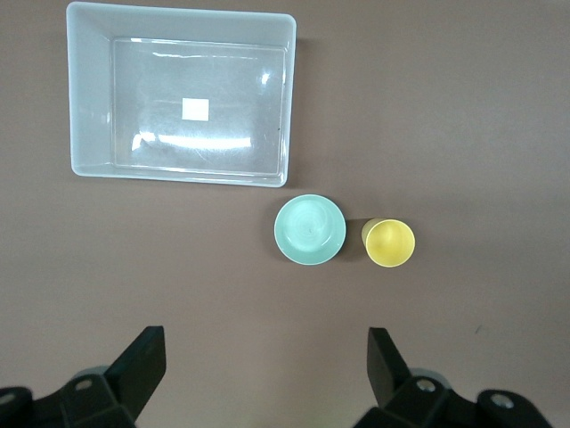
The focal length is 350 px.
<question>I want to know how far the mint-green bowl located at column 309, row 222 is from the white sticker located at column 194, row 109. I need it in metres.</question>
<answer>0.278 metres.</answer>
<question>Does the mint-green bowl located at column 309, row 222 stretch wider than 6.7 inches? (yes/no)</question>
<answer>No.</answer>
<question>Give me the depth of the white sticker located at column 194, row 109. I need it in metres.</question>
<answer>0.587 metres.</answer>
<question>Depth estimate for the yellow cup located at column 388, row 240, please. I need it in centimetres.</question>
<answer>58.9 centimetres.</answer>
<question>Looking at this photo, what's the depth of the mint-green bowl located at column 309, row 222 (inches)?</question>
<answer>24.3 inches.</answer>
